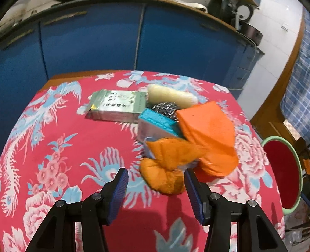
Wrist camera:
What's the z-distance of the pale yellow sponge at (171, 95) from the camera? Tell me briefly.
Around 204 mm.
What is the distance between the camera and the spot at pixel (172, 61)? Tell me briefly.
Close to 602 mm.
Give the 3D distance separating the teal-topped box at (158, 121) and the crumpled orange plastic bag at (206, 136). Answer in a sentence.
It's about 58 mm.
